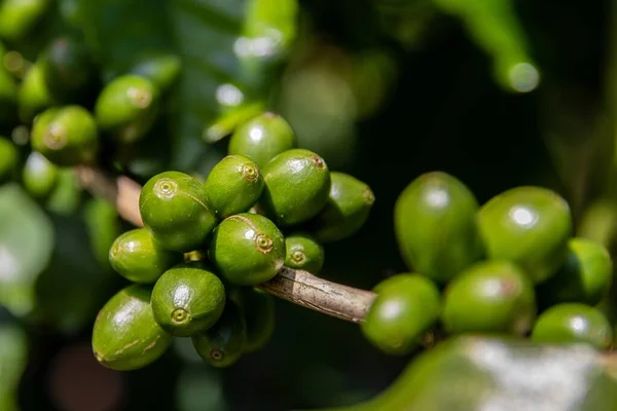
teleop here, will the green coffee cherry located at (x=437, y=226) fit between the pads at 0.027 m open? Yes
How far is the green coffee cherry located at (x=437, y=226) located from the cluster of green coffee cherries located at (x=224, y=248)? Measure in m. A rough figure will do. 0.03
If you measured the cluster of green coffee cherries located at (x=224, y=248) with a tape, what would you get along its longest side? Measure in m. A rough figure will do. 0.05
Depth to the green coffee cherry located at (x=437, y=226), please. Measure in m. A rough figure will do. 0.20
